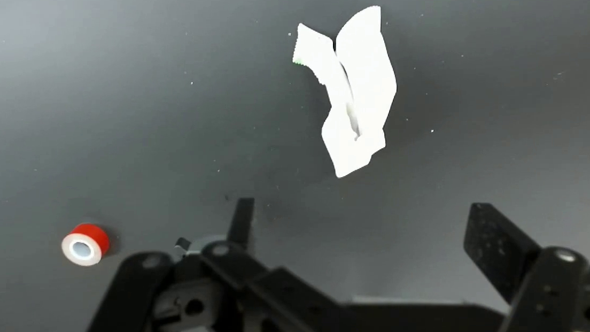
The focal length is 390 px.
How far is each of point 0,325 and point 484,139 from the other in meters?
0.761

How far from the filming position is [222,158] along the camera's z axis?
1.573 feet

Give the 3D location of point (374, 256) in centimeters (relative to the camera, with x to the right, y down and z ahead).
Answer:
(10.9, 12.4, 53.7)

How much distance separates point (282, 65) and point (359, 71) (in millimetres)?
88

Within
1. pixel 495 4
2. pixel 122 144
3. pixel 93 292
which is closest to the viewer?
pixel 495 4

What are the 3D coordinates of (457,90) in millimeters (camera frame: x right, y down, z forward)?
(180, -83, 437)

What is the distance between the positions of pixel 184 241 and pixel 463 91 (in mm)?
394

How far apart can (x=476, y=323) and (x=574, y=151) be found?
18.68 inches

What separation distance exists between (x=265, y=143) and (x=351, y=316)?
396 millimetres

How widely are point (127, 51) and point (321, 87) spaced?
0.714 feet

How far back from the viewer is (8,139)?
18.95 inches

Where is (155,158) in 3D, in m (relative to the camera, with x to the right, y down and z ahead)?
(-0.172, -0.009, 0.483)

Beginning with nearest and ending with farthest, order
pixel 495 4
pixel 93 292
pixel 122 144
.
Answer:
pixel 495 4 → pixel 122 144 → pixel 93 292

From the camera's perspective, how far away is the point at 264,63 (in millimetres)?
430

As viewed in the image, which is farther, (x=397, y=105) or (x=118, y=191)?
(x=118, y=191)

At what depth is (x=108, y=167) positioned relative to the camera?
49.1 centimetres

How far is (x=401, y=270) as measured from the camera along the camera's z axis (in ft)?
1.785

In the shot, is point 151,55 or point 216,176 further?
point 216,176

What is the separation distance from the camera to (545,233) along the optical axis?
1.688 feet

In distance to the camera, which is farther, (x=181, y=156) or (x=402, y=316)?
(x=181, y=156)

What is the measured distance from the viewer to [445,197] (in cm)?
49.5

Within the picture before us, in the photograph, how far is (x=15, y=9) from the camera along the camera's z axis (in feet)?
1.372

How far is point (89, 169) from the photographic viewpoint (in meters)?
0.494
